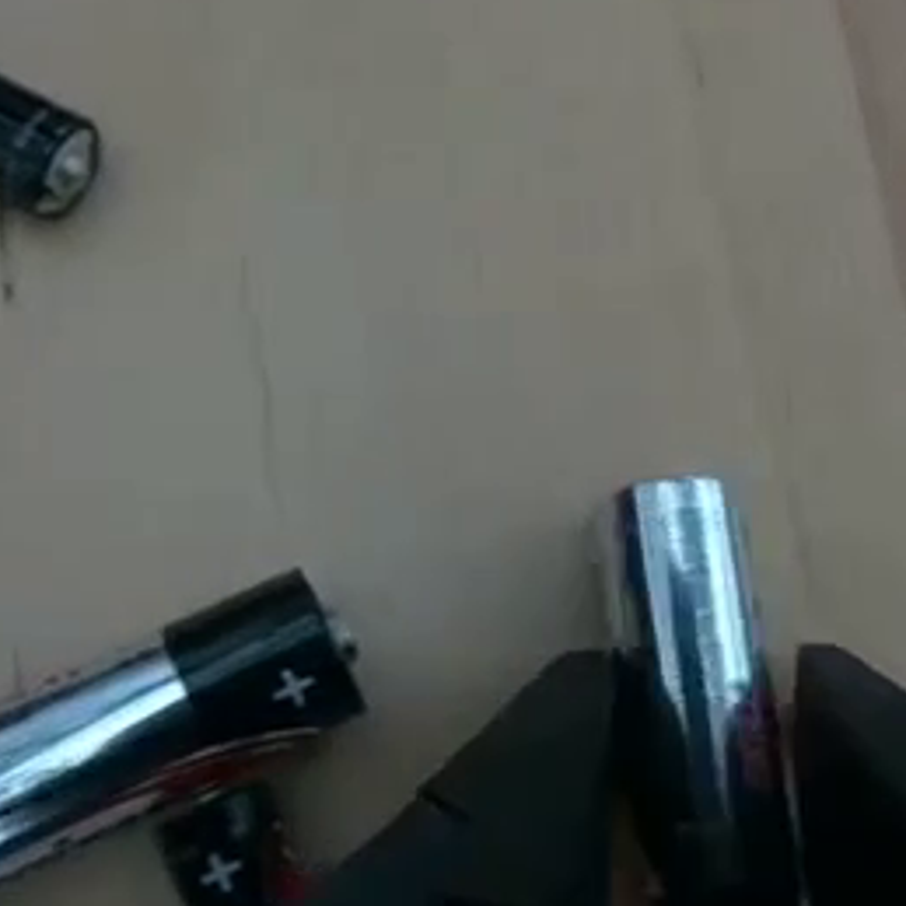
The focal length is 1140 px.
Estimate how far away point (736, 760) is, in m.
0.089
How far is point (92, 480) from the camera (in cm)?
9.9
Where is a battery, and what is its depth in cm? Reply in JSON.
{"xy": [694, 743], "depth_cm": 8.9}
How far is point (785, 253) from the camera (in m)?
0.115
